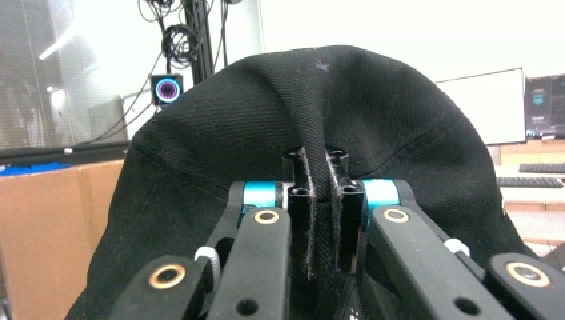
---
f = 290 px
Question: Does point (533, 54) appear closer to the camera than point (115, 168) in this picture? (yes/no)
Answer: no

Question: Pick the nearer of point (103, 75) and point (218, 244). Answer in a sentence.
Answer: Point (218, 244) sits closer.

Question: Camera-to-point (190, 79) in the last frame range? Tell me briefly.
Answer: Somewhere near 1.39 metres.

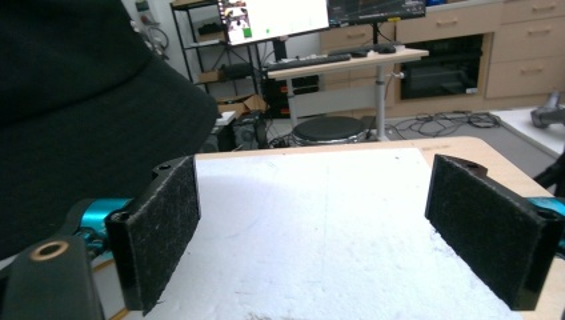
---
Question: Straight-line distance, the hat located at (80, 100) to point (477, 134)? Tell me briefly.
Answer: Close to 2.39 metres.

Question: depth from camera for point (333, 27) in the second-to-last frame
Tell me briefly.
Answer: Roughly 2.97 metres from the viewpoint.

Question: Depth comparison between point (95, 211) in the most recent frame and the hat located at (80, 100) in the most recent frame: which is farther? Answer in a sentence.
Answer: That's the hat located at (80, 100) in the most recent frame.

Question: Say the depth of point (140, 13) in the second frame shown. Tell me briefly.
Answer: Around 3.14 metres.

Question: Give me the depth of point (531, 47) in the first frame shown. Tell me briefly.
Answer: Approximately 2.25 metres.

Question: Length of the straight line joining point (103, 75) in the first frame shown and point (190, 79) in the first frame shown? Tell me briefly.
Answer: Somewhere around 1.66 metres.

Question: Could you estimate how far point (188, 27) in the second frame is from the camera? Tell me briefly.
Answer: 3.24 metres.

